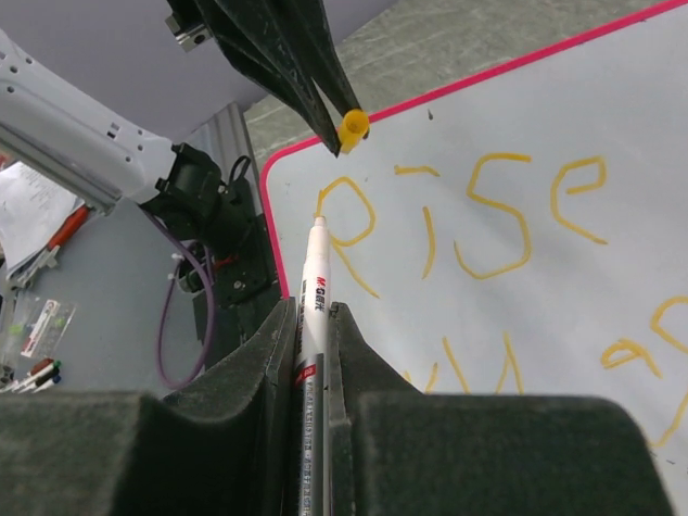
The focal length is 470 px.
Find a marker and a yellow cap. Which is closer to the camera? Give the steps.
Marker: pixel (313, 475), depth ≈ 9.3 cm
Yellow cap: pixel (354, 125), depth ≈ 21.0 cm
Compare the depths: 9.3 < 21.0
Closer: marker
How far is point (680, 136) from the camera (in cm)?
26.1
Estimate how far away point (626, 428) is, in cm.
3.3
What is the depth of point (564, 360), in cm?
28.7
